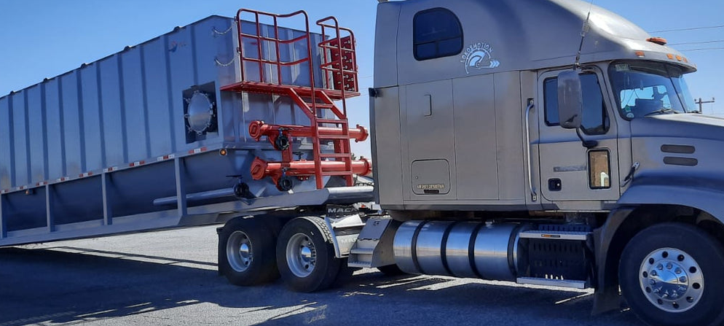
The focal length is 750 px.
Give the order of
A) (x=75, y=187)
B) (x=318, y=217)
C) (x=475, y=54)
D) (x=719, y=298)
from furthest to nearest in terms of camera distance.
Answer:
(x=75, y=187) > (x=318, y=217) > (x=475, y=54) > (x=719, y=298)

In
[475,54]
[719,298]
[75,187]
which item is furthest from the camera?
[75,187]

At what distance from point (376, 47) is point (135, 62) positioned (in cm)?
511

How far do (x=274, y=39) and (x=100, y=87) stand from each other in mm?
4061

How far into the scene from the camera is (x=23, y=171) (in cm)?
1537

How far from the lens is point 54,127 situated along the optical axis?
47.7 ft

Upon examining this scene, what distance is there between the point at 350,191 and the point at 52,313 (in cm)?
392

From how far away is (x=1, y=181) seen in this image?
52.6ft

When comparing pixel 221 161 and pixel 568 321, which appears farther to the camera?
pixel 221 161

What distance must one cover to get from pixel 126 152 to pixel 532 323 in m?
7.95

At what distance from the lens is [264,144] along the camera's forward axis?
11154 millimetres

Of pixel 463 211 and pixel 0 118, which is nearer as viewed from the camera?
pixel 463 211

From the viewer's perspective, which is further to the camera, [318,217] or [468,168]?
[318,217]

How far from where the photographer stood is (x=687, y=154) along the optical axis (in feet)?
21.9

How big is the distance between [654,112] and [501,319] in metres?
2.54

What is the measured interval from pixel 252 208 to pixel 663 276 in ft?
19.4

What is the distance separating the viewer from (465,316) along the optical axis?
25.4ft

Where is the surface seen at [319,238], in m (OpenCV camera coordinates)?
(-0.53, 0.96, 9.54)

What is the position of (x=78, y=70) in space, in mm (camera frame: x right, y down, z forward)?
(-5138, -1684, 13846)

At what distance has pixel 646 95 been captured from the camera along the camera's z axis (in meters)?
7.26

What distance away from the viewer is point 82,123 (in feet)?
45.1

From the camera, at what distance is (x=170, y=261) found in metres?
14.6

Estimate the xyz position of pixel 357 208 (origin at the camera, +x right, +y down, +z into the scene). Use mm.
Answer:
(-61, 629, 10480)
